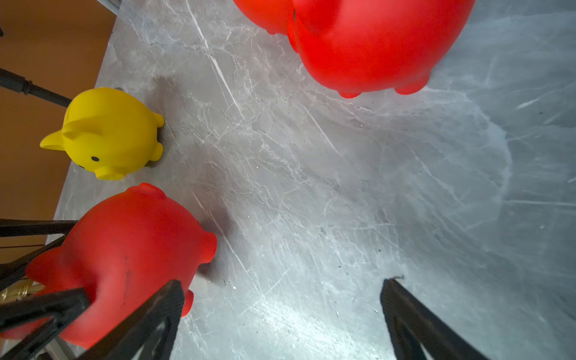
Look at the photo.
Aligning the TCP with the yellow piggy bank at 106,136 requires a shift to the left.
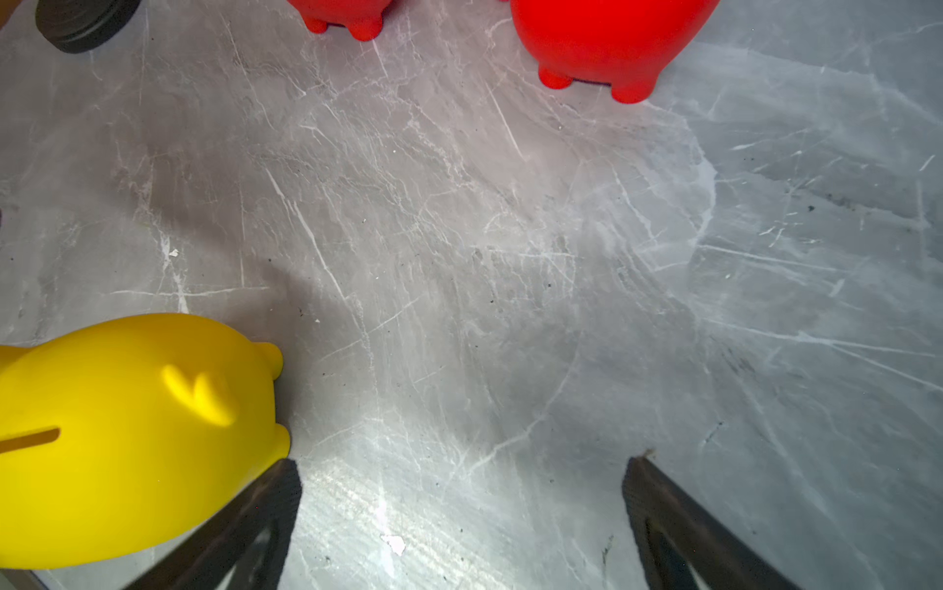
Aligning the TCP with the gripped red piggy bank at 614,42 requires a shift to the right.
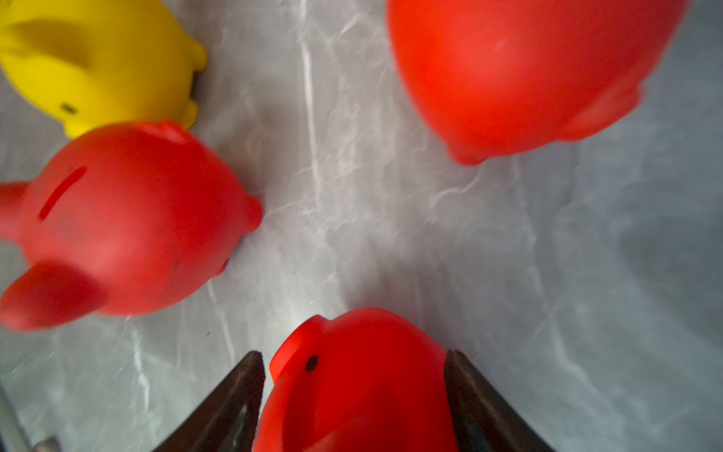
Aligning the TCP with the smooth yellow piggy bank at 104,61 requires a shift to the left.
